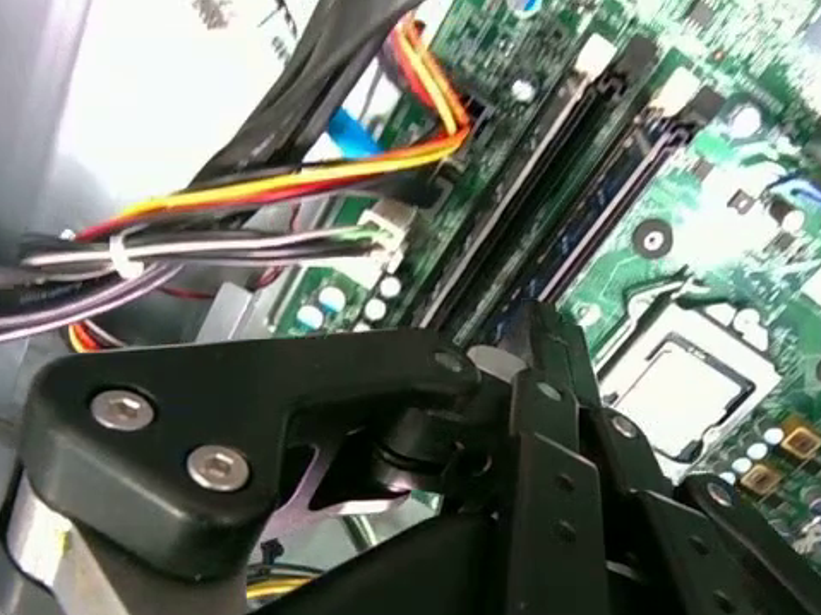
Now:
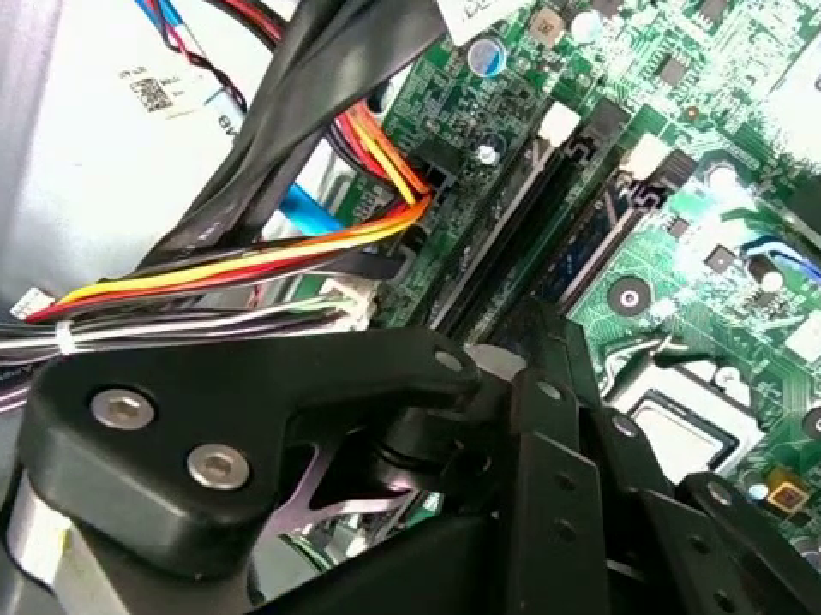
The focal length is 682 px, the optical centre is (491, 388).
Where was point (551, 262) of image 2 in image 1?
[579, 201]
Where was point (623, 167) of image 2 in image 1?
[653, 104]
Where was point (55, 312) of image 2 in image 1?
[108, 228]
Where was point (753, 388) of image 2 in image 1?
[770, 332]
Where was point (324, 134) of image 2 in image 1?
[376, 53]
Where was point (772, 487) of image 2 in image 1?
[787, 431]
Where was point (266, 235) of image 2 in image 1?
[313, 157]
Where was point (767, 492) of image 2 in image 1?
[781, 436]
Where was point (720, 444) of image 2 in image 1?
[738, 388]
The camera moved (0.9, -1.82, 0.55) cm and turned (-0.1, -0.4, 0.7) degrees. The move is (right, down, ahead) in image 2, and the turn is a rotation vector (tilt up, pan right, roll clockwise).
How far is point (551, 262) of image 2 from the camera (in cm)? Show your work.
Same point in image 1: (579, 201)
Lens distortion: small
Corrected for the turn = (579, 201) rotated by (0.1, 0.4, -0.7) degrees = (582, 198)
Parallax in y = 198 - 262 = -64 px
Pixels from centre = 198 - 388 = -190 px
Depth = (focal length × move down - pixels from centre × move ahead) / parallax = (682 × (-1.82) - (-190) × 0.55) / (-64) = (-1241.24 - (-104.5)) / (-64) = -1136.74 / (-64) = 17.8 cm
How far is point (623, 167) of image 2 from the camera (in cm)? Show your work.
Same point in image 1: (653, 104)
Lens distortion: small
Corrected for the turn = (653, 104) rotated by (0.1, 0.4, -0.7) degrees = (655, 100)
Parallax in y = 100 - 167 = -67 px
Pixels from centre = 100 - 388 = -288 px
Depth = (focal length × move down - pixels from centre × move ahead) / parallax = (682 × (-1.82) - (-288) × 0.55) / (-67) = (-1241.24 - (-158.4)) / (-67) = -1082.84 / (-67) = 16.2 cm
